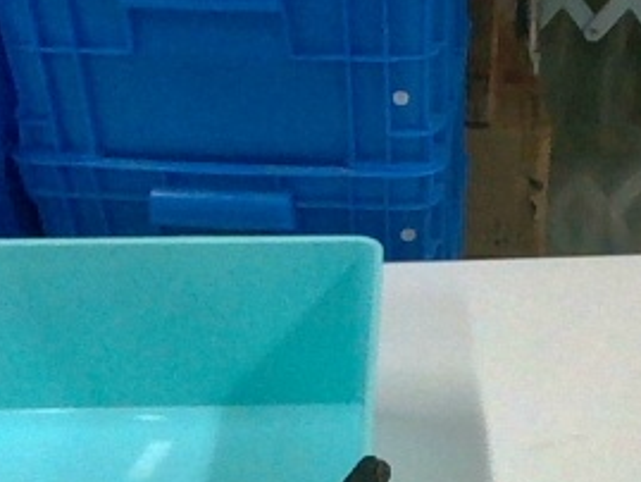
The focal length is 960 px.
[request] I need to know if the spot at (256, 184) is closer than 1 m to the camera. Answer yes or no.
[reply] Yes
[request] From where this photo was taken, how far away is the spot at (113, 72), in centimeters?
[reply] 69.1 cm
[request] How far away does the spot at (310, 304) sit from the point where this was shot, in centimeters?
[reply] 50.0 cm
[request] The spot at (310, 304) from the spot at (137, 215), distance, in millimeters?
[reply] 271 mm
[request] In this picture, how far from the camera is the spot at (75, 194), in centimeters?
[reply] 73.8 cm
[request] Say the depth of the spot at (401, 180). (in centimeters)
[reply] 69.0 cm
